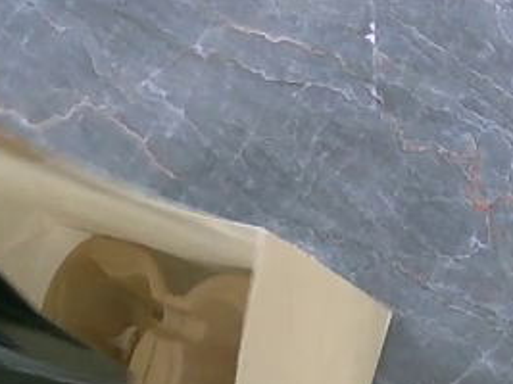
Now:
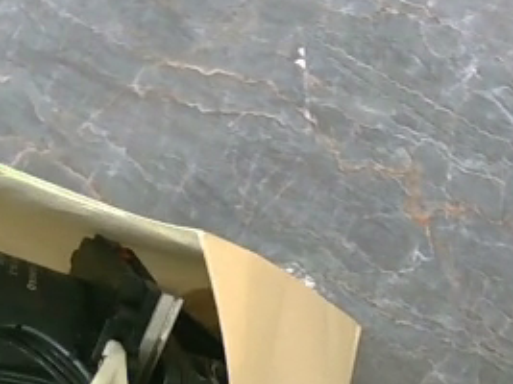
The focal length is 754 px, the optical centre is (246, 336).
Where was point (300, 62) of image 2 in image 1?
[370, 37]
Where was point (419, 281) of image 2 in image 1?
[475, 268]
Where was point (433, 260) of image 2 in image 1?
[490, 248]
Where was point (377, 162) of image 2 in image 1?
[441, 145]
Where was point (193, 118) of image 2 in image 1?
[256, 85]
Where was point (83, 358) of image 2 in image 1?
moved
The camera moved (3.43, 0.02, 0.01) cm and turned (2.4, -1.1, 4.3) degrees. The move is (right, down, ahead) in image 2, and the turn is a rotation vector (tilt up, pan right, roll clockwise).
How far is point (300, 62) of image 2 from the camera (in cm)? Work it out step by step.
In image 1: (370, 37)
Lens distortion: small
With the camera's turn undone = (370, 37) rotated by (-2.4, 1.1, -4.3) degrees = (361, 63)
Disparity in x = 361 - 300 = 61 px
Pixels from centre = 361 - 246 = 115 px
Depth = (focal length × move right - pixels from centre × move ahead) / disparity = (754 × 3.43 - 115 × 0.01) / 61 = (2586.22 - 1.15) / 61 = 2585.07 / 61 = 42.4 cm
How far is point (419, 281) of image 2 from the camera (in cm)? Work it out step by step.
In image 1: (475, 268)
Lens distortion: small
With the camera's turn undone = (475, 268) rotated by (-2.4, 1.1, -4.3) degrees = (486, 282)
Disparity in x = 486 - 419 = 67 px
Pixels from centre = 486 - 246 = 240 px
Depth = (focal length × move right - pixels from centre × move ahead) / disparity = (754 × 3.43 - 240 × 0.01) / 67 = (2586.22 - 2.4) / 67 = 2583.82 / 67 = 38.6 cm
